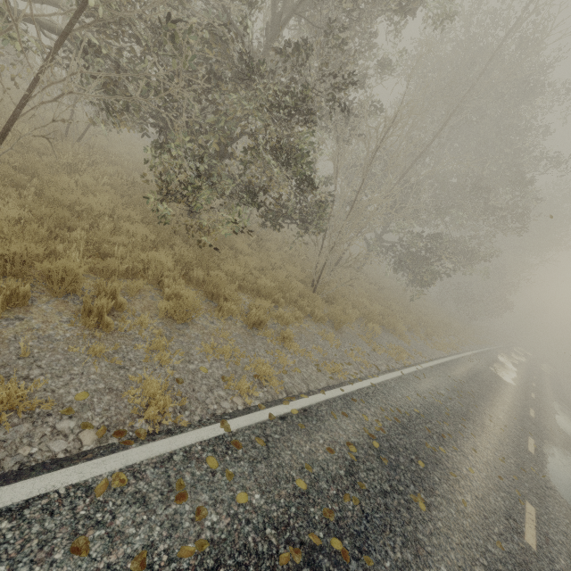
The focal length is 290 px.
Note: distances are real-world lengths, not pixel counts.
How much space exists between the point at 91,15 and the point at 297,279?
9378 mm

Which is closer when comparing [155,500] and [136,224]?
[155,500]

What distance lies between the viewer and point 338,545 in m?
3.09

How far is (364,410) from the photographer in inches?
228

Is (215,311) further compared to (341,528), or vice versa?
(215,311)

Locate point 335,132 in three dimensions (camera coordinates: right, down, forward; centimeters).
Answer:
(198, -613, 1143)

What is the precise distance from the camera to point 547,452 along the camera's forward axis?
9.23 m

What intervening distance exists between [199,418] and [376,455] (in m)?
3.03

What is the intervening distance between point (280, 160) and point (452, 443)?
7728 mm

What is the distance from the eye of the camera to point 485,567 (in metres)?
3.87

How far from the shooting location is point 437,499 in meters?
4.56

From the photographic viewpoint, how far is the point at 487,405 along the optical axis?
404 inches

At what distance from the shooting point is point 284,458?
3.77m

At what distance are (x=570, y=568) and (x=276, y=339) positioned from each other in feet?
21.0

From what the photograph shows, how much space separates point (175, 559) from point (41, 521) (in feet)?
3.49

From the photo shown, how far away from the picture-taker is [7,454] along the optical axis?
2492 millimetres

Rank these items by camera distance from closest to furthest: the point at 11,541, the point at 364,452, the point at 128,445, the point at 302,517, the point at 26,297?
the point at 11,541
the point at 128,445
the point at 302,517
the point at 26,297
the point at 364,452

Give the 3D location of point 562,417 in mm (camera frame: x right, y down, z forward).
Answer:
(15025, 7186, 15484)

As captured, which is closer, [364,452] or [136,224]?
[364,452]

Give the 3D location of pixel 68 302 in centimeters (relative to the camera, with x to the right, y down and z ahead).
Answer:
(-334, 27, 439)

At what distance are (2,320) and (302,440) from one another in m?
4.26

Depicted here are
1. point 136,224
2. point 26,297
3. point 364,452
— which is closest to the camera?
point 26,297

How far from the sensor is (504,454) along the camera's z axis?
7.36 metres
